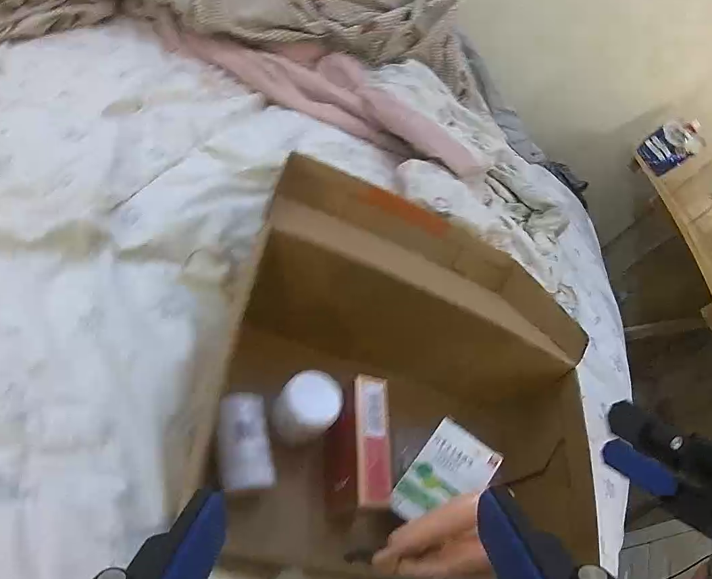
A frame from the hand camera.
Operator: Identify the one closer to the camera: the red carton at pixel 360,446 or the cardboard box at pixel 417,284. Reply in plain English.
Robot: Between the red carton at pixel 360,446 and the cardboard box at pixel 417,284, the one more in the foreground is the red carton.
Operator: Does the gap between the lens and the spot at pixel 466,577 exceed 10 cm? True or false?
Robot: true
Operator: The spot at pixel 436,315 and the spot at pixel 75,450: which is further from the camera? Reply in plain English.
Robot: For the spot at pixel 436,315 versus the spot at pixel 75,450, the deeper object is the spot at pixel 436,315.
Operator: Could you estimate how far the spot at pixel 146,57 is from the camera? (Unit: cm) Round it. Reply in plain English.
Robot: The spot at pixel 146,57 is at a depth of 50 cm.
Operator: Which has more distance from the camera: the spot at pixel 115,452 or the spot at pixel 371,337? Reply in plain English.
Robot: Of the spot at pixel 371,337 and the spot at pixel 115,452, the more distant from the viewpoint is the spot at pixel 371,337.
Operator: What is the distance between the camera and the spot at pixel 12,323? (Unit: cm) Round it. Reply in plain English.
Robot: The spot at pixel 12,323 appears at a camera distance of 23 cm.
